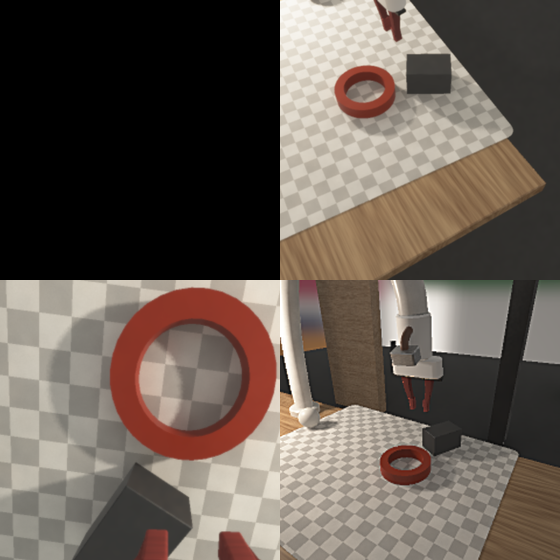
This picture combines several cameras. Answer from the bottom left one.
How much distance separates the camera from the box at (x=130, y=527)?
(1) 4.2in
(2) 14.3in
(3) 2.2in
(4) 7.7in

(4) 7.7in

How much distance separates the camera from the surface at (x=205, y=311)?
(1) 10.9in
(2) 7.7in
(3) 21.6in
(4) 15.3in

(2) 7.7in

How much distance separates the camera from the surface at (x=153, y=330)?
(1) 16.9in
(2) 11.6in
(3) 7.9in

(3) 7.9in

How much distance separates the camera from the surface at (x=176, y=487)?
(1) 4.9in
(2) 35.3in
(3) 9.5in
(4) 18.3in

(3) 9.5in

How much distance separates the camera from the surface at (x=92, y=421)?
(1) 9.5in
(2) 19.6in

(1) 9.5in

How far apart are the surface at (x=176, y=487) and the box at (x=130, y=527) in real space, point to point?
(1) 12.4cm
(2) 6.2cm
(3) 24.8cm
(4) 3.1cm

(2) 6.2cm

